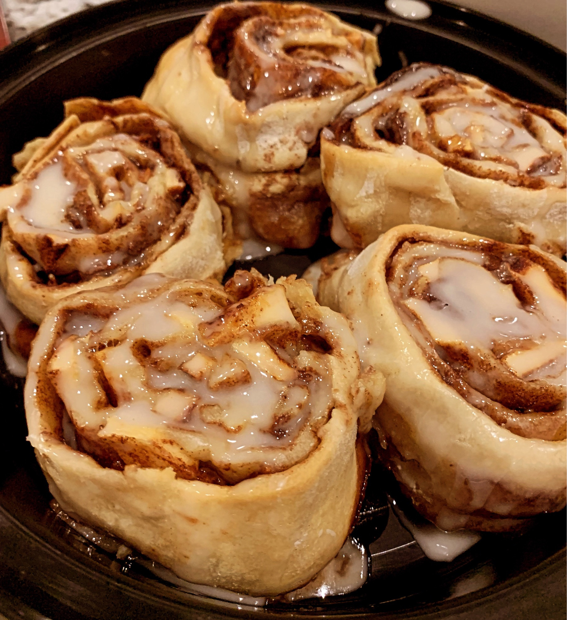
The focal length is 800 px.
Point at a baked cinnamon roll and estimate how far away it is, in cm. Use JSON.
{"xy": [205, 422], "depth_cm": 17.8}
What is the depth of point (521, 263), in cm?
21.7
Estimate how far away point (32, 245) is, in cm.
22.1
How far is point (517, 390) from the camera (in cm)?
19.4
